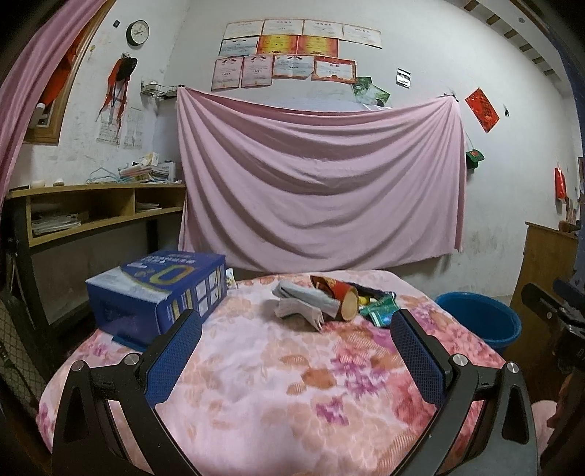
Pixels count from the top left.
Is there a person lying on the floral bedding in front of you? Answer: No, nobody is lying on the floral bedding.
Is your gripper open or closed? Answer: It is open.
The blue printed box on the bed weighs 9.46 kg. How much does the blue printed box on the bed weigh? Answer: The blue printed box weighs 9.46 kg.
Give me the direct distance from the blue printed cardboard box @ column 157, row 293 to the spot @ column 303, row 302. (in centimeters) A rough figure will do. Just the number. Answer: 18
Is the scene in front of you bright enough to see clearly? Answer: Yes, the room is brightly and fairly evenly lit, so things are easy to make out.
